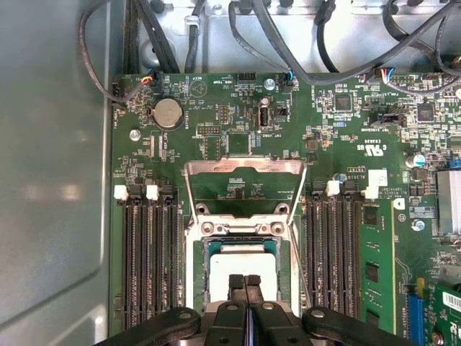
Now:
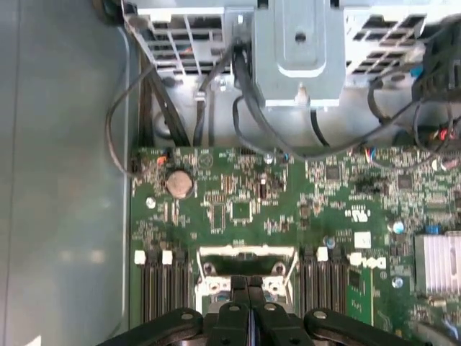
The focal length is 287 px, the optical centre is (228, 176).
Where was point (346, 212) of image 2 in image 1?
[359, 146]
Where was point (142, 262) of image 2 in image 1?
[124, 198]
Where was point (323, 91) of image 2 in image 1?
out of view
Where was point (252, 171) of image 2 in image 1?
[251, 99]
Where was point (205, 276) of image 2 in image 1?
[197, 215]
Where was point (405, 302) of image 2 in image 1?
[426, 248]
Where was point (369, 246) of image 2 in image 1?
[385, 184]
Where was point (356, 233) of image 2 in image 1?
[370, 171]
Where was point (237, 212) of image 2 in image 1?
[234, 145]
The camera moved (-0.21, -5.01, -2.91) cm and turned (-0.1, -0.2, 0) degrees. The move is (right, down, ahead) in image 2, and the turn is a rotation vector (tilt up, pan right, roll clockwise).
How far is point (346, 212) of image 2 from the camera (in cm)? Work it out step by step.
Match in image 1: (359, 146)
Lens distortion: small
Without the rotation = (359, 146) rotated by (0.1, 0.2, 0) degrees = (360, 145)
Parallax in y = 145 − 212 = -67 px
Pixels from centre = 145 − 176 = -31 px
Depth = (focal length × move down − pixels from centre × move ahead) / parallax = (287 × (-5.01) − (-31) × (-2.91)) / (-67) = (-1437.87 − 90.21) / (-67) = -1528.08 / (-67) = 22.8 cm
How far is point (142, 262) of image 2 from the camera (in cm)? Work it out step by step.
Match in image 1: (124, 198)
Lens distortion: small
Without the rotation = (124, 198) rotated by (0.1, 0.2, 0) degrees = (125, 197)
Parallax in y = 197 − 262 = -65 px
Pixels from centre = 197 − 176 = 21 px
Depth = (focal length × move down − pixels from centre × move ahead) / parallax = (287 × (-5.01) − 21 × (-2.91)) / (-65) = (-1437.87 − (-61.11)) / (-65) = -1376.76 / (-65) = 21.2 cm
